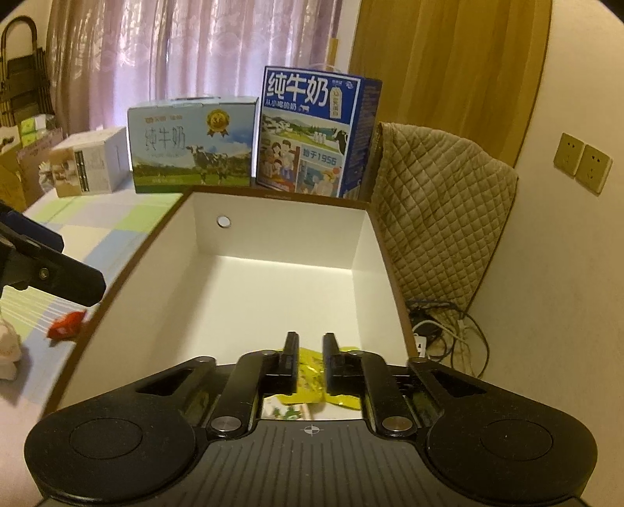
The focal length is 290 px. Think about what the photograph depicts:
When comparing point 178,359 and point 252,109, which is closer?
point 178,359

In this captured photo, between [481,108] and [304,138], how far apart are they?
17.69 inches

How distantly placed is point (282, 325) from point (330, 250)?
13.5 centimetres

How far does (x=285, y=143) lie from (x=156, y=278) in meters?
0.394

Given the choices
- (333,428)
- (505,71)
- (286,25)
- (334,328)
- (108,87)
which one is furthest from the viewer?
(108,87)

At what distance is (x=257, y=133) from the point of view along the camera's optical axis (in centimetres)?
57.2

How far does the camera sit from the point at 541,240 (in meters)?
0.535

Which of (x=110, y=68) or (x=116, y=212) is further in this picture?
(x=110, y=68)

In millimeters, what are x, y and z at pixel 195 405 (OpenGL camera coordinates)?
(-30, -35, -66)

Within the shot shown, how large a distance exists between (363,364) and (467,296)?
0.839 m

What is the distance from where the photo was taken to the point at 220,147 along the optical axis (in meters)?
0.529

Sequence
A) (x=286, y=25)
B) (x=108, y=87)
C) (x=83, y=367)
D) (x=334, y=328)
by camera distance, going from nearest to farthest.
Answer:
(x=83, y=367) → (x=334, y=328) → (x=286, y=25) → (x=108, y=87)

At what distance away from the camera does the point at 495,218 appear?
2.151ft

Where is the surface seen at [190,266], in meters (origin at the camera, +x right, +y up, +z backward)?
(-0.172, 0.006, -0.392)

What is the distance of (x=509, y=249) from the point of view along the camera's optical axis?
0.654 m

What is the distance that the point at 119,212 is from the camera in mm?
498

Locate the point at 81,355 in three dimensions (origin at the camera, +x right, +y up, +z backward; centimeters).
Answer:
(-16.5, -6.1, -15.5)

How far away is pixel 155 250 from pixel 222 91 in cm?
134.4

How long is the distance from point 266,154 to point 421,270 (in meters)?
0.492

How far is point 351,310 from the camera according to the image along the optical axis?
380 millimetres

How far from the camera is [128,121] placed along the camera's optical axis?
0.454 m

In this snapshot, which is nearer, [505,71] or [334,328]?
[334,328]

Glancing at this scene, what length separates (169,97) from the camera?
1.212 meters
